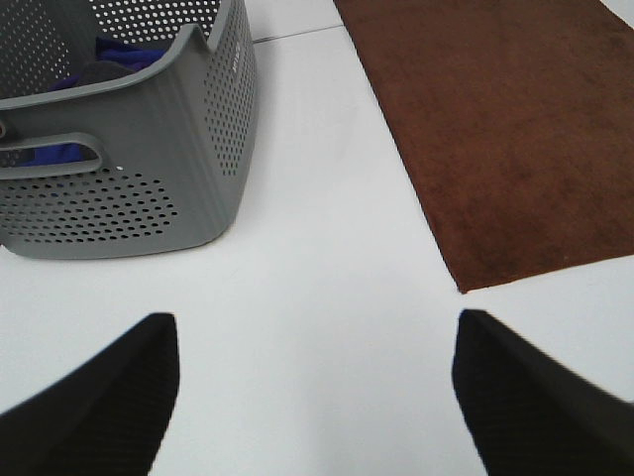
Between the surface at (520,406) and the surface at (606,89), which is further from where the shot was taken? the surface at (606,89)
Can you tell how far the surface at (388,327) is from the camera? about 396 mm
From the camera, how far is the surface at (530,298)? about 398 mm
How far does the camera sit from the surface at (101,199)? about 391 mm
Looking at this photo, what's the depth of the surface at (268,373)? about 383 mm
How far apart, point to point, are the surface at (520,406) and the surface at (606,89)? about 570 mm
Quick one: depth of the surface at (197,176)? about 395 mm
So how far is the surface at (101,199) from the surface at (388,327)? about 251 mm
